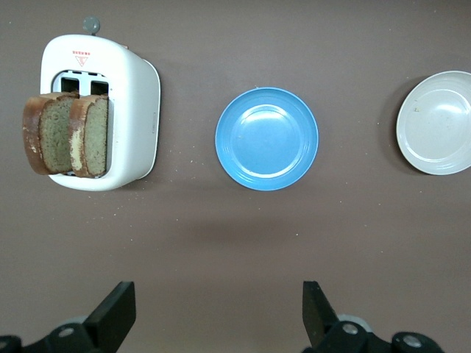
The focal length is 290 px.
What would the coordinates of the brown crusted bread slice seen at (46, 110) be in the camera's reference frame (x right, y down, z forward), in metres? Answer: (-0.231, -0.083, 0.341)
